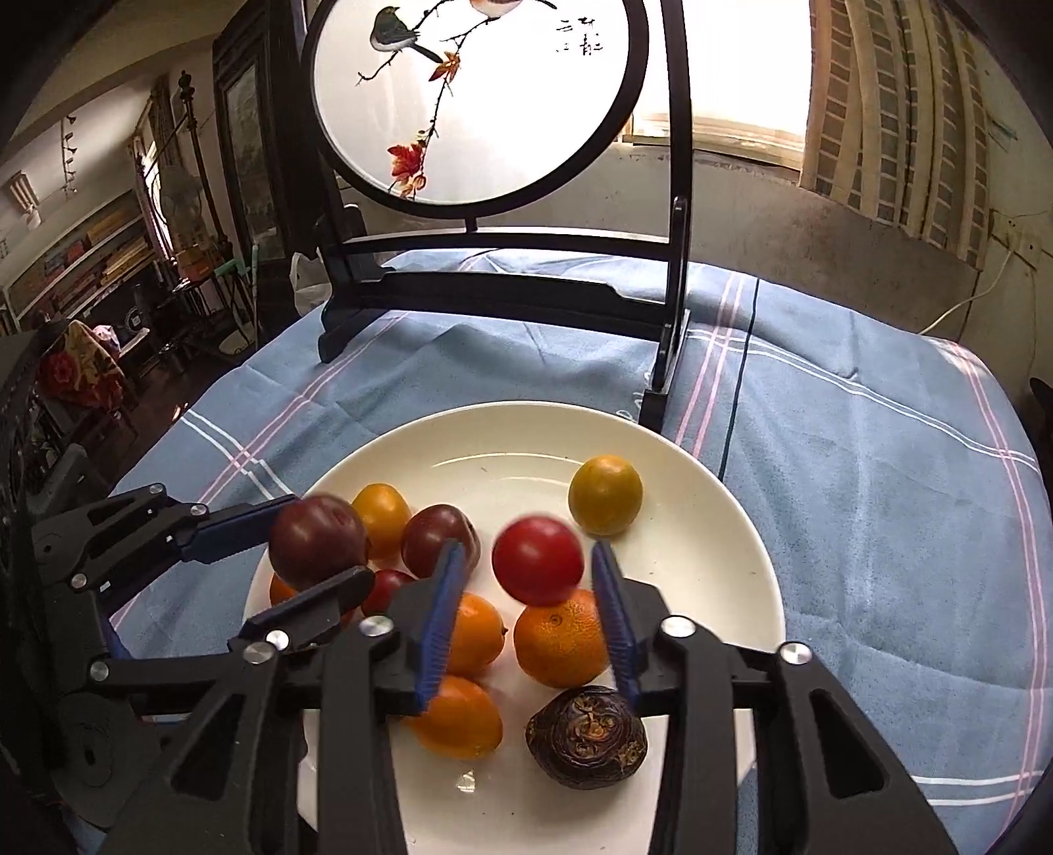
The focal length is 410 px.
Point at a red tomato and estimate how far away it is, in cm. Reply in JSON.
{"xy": [539, 562], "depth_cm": 13.8}
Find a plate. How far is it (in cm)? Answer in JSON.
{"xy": [499, 461], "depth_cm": 24.2}
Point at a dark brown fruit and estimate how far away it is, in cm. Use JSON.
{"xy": [586, 740], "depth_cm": 11.7}
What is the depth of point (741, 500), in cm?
21.8
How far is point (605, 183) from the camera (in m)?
0.81
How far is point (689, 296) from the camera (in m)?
0.38
